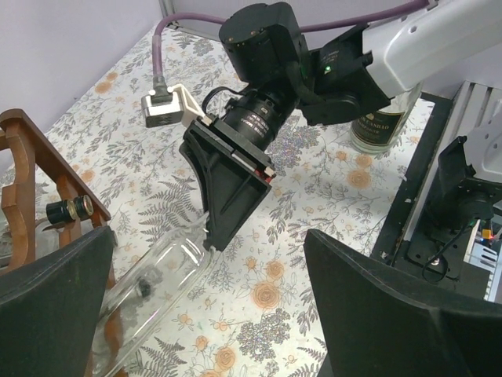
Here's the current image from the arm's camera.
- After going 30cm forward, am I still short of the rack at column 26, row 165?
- no
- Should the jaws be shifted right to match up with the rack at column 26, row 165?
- no
